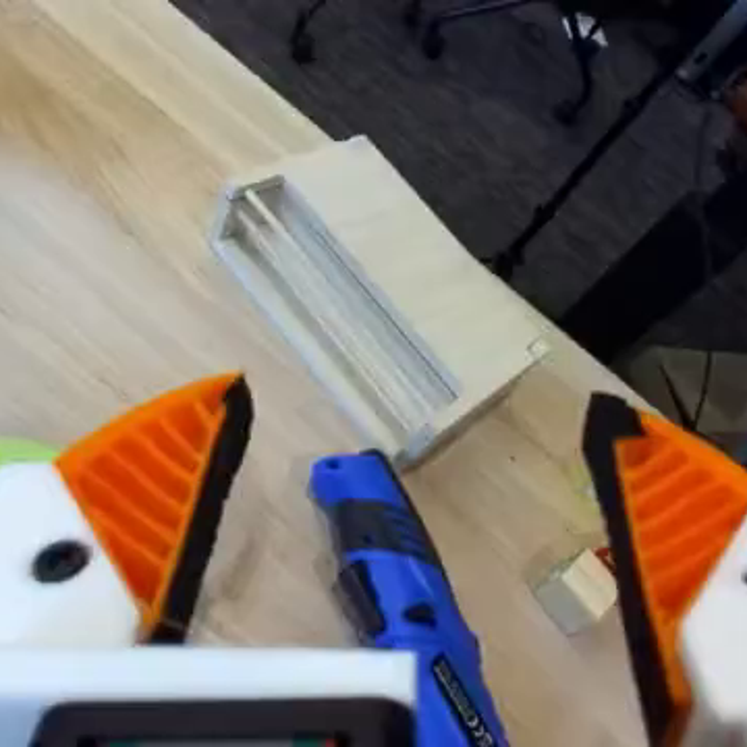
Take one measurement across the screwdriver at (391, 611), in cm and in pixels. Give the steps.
Real size: about 4.7 cm
Endpoints: (357, 627), (448, 586)
Size in pixels = sqrt((448 - 357)^2 + (627 - 586)^2) = 100 px
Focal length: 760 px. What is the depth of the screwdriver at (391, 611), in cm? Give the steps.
Depth = focal length * real size / size in pixels = 760 * 4.7 / 100 = 35.7 cm
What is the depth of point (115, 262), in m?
0.425
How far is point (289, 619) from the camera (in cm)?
36.2
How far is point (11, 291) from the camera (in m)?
0.390
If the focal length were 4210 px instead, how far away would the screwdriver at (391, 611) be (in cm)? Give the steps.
Depth = focal length * real size / size in pixels = 4210 * 4.7 / 100 = 197.9 cm
